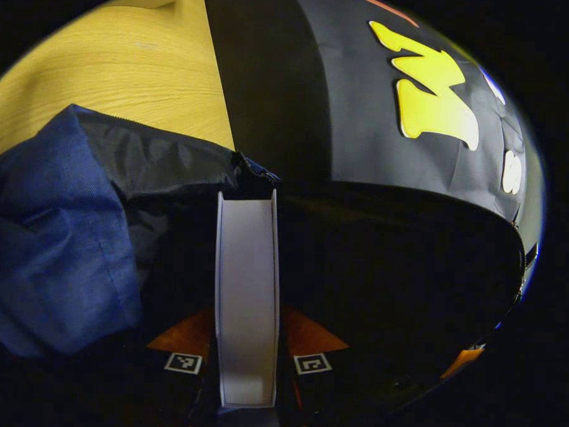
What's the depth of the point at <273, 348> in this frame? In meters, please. 0.090m
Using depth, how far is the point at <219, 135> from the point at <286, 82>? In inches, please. 6.1in
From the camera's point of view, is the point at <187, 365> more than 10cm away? no
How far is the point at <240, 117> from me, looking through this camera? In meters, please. 0.306m
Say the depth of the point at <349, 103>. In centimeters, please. 28.6cm
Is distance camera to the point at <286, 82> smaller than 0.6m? yes
